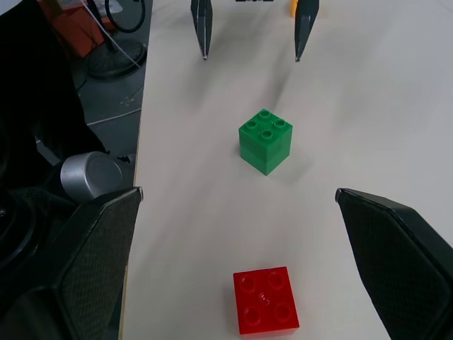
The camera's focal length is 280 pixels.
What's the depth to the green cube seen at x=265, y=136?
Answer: 20.9 cm
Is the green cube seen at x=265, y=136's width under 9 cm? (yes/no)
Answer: yes
